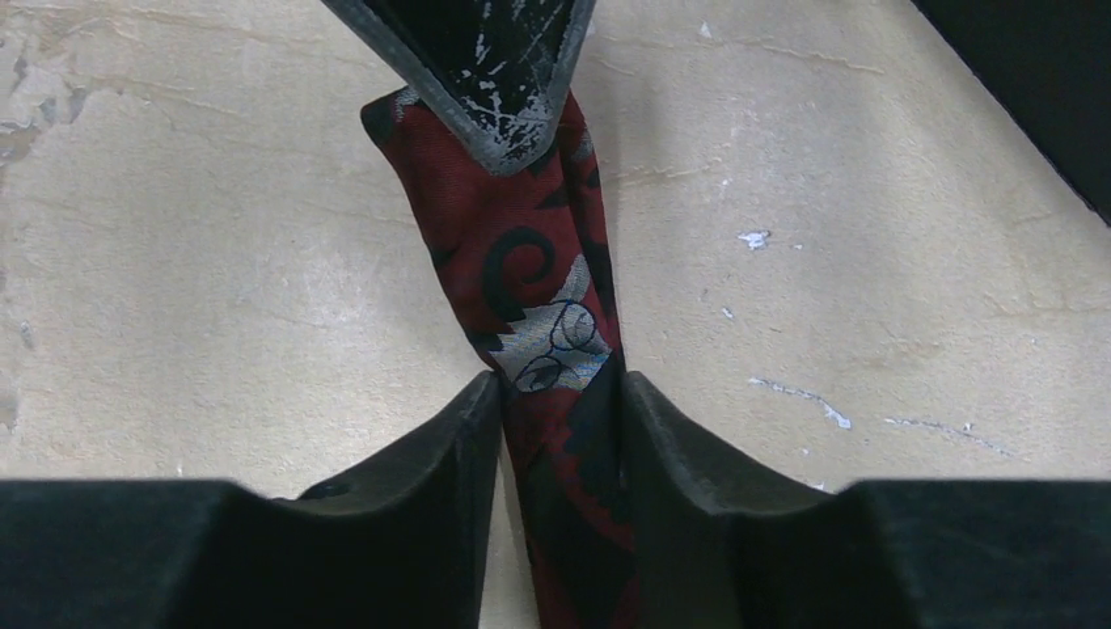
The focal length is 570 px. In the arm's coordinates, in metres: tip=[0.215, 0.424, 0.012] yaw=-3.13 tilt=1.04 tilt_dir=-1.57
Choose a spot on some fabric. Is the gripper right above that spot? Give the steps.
Fabric: at (511, 228)
Going straight down, the gripper lands at: (560, 382)
Gap right in the picture ≈ -0.011 m
Gap up in the picture ≈ 0.028 m
Picture right, in the arm's axes = (cos(yaw), sin(yaw)) = (cos(-3.13), sin(-3.13)) = (-1.000, -0.012)
Picture up, in the arm's axes = (-sin(yaw), cos(yaw)) = (0.012, -1.000)
Move = gap right · picture right + gap up · picture up = -0.011 · (-1.000, -0.012) + 0.028 · (0.012, -1.000) = (0.011, -0.028) m
New position = tip + move = (0.215, 0.424) + (0.011, -0.028) = (0.226, 0.396) m
Distance to move = √(0.011² + (-0.028)²) = 0.030 m
Lined up (within 0.02 m)? 0.030 ≥ 0.02, so no
